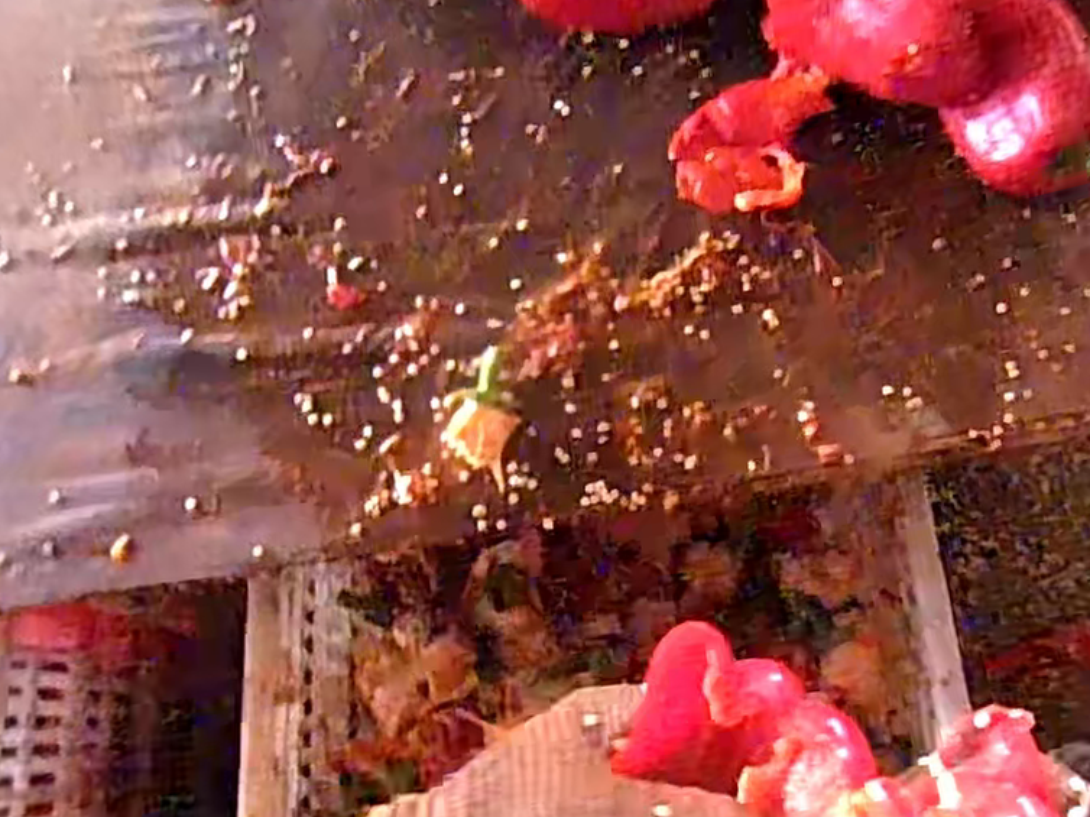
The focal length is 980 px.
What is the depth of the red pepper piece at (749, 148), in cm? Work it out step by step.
Edge pixels: (678, 196), (826, 77)
True span ≈ 10.1 cm
Span in pixels = √((826 − 678)² + (196 − 77)²) = 190 px
Depth = focal length × true span / span in pixels = 980 × 10.1 / 190 = 52.1 cm
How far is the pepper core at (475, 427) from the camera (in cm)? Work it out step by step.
Edge pixels: (499, 348), (470, 470)
True span ≈ 6.0 cm
Span in pixels = √((499 − 470)² + (470 − 348)²) = 125 px
Depth = focal length × true span / span in pixels = 980 × 6.0 / 125 = 47.0 cm
